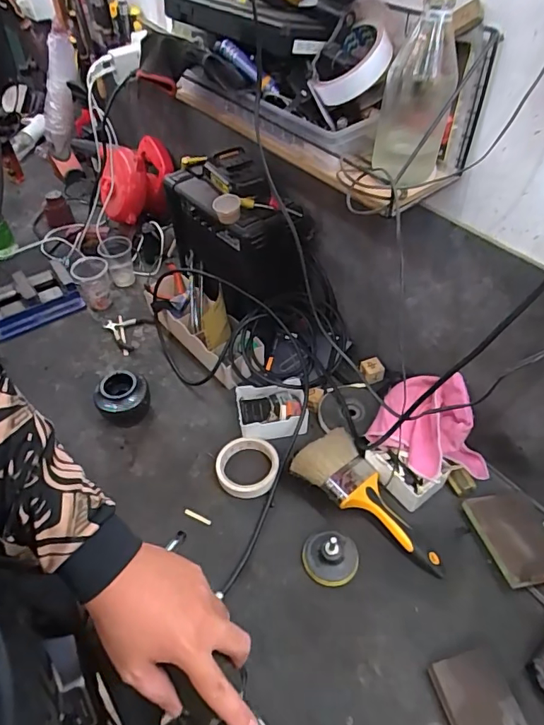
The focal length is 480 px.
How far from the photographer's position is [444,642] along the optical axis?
0.581 m

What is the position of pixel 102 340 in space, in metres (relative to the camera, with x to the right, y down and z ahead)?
(-0.333, -0.043, 0.945)

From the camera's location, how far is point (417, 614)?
607 mm

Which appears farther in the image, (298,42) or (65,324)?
(65,324)

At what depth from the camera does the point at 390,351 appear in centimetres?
79.0

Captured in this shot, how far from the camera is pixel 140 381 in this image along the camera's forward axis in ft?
2.599

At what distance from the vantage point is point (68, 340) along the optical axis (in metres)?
0.942

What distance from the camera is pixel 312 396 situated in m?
0.803

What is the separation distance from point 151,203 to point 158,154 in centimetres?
11.0

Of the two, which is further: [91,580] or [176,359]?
[176,359]

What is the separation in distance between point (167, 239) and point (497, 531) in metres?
0.858

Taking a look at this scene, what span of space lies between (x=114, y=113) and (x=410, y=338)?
0.952m

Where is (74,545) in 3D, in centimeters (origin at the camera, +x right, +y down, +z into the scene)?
(-16.5, 15.3, 40.4)

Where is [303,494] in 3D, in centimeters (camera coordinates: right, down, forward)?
(4.5, 18.9, 70.0)

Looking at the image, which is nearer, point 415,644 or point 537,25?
point 537,25

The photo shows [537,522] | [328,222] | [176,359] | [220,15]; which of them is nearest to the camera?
[220,15]

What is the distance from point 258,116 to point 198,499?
528mm

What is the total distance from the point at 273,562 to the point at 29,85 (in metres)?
1.753

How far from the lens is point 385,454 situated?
694mm

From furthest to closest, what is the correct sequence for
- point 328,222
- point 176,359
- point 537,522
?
point 176,359 → point 328,222 → point 537,522

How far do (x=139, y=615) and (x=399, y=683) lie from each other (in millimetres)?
335

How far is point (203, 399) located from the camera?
2.761 feet

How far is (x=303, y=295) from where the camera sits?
34.09 inches
